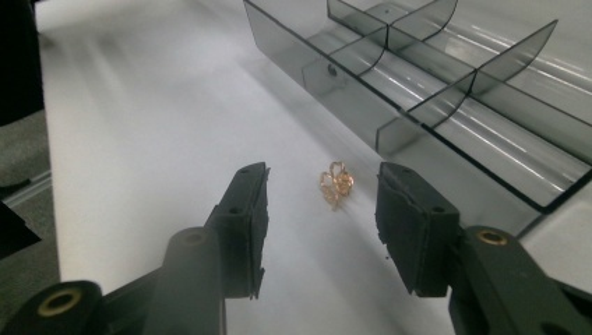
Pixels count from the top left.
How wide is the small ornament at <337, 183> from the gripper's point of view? 1.7 centimetres
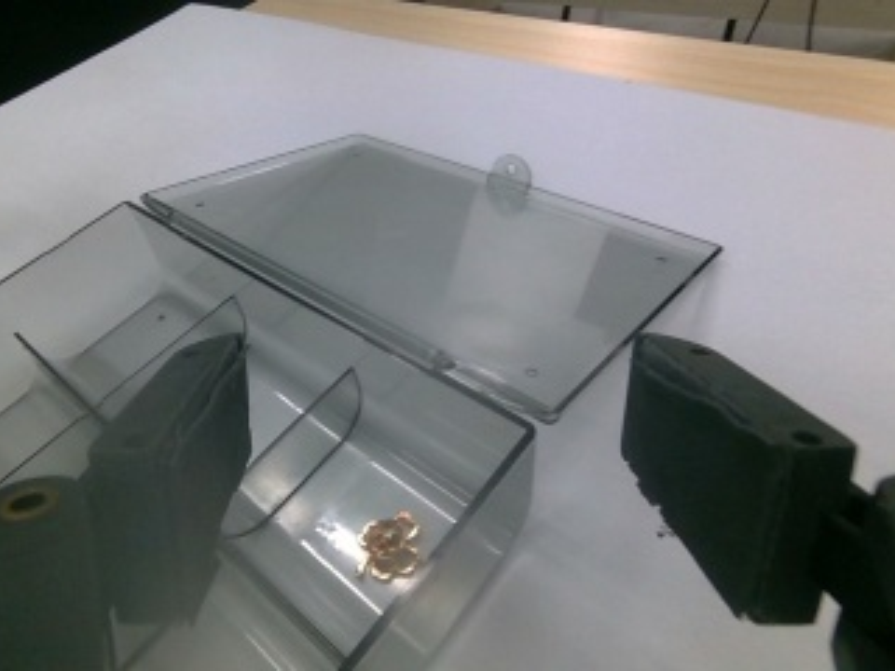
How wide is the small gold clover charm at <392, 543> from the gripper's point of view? 1.5 centimetres
